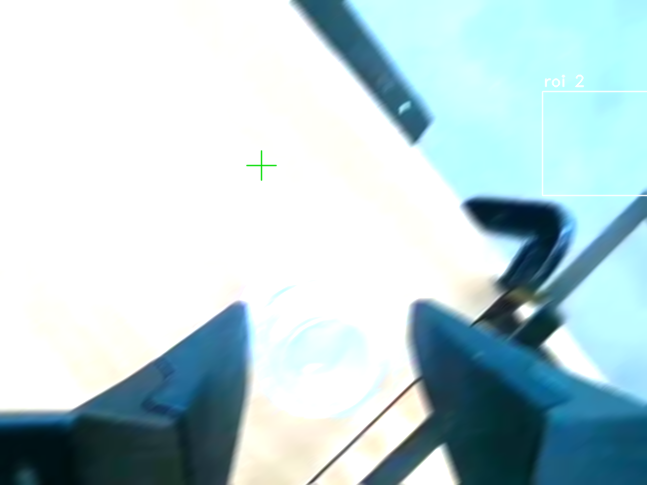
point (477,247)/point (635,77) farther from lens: Point (635,77).
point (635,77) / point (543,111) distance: 29.8 cm.
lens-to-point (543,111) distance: 123.2 cm.
